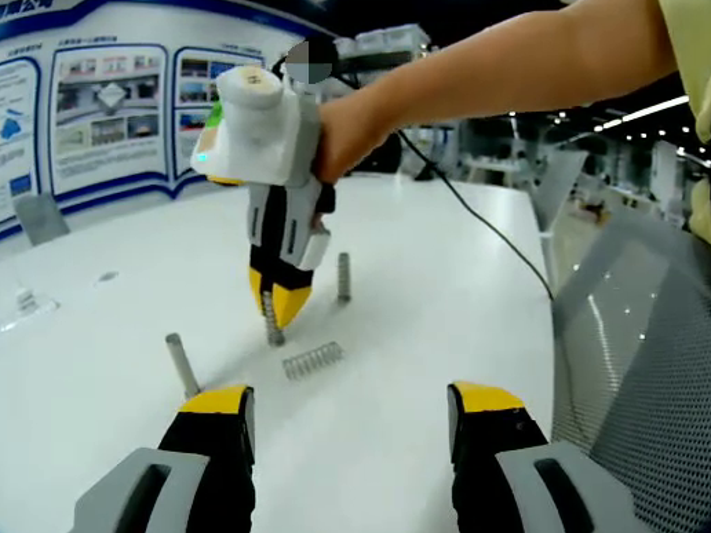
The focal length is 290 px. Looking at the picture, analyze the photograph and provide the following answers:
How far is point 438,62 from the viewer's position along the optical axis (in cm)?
16.9

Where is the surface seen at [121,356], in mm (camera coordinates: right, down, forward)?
(-230, 93, 211)

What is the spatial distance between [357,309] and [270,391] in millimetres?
144

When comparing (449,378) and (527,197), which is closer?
(449,378)

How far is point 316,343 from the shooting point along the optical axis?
0.868ft

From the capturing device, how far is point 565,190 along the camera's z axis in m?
0.826

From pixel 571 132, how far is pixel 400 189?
540.0 centimetres

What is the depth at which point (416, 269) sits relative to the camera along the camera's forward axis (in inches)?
16.70

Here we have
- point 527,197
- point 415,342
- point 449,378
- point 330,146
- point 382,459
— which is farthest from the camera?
point 527,197

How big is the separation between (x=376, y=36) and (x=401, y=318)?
2.526 m

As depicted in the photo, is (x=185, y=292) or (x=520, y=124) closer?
(x=185, y=292)

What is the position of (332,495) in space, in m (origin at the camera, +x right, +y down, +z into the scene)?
(-0.012, 0.133, 0.130)

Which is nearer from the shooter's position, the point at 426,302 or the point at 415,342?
the point at 415,342

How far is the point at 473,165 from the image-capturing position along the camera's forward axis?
4023 mm

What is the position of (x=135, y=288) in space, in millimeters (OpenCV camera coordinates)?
(-318, 37, 336)

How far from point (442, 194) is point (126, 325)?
1.069 meters

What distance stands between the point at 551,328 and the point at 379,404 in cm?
22.0

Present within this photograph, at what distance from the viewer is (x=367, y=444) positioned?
16.6cm

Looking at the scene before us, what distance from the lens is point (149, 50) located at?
1.241 metres

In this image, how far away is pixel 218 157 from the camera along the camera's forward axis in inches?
5.92

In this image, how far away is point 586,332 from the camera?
0.780 feet

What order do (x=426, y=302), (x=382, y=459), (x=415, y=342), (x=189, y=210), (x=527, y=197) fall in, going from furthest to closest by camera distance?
(x=527, y=197) → (x=189, y=210) → (x=426, y=302) → (x=415, y=342) → (x=382, y=459)

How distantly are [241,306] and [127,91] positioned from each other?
6.862 ft
